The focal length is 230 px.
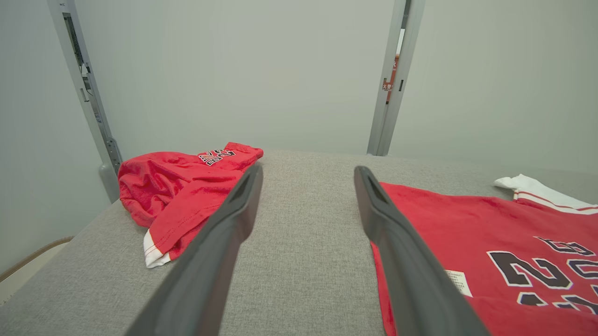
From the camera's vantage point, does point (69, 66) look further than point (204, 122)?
No

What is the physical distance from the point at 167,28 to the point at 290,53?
383mm

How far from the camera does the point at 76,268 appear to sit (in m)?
0.238

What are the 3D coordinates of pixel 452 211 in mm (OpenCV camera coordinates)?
(213, 71, 309)

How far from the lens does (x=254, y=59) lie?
0.700 meters

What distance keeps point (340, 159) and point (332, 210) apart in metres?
0.173

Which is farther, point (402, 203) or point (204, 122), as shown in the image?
point (204, 122)

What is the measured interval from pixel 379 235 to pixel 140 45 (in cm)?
90.5

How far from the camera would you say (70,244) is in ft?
0.907

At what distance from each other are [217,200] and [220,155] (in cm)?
15.7

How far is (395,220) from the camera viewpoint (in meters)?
0.074

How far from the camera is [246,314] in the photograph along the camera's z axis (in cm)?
20.3

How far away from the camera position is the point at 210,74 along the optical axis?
0.730m

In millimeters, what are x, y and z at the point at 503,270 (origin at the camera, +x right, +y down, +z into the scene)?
(225, 121, 238)

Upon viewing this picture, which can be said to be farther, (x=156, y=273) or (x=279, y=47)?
(x=279, y=47)

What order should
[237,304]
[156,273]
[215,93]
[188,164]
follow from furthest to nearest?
[215,93]
[188,164]
[156,273]
[237,304]

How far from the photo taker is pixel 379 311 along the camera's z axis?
20.7 cm

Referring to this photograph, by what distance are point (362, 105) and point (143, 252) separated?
68.5 centimetres

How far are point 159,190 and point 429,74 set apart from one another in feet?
2.502

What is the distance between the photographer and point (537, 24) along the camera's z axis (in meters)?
0.600

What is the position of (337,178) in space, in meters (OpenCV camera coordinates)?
(0.068, 0.032, 0.397)

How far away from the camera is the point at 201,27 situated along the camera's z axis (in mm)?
668

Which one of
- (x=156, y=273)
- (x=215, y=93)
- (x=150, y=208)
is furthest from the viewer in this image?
(x=215, y=93)
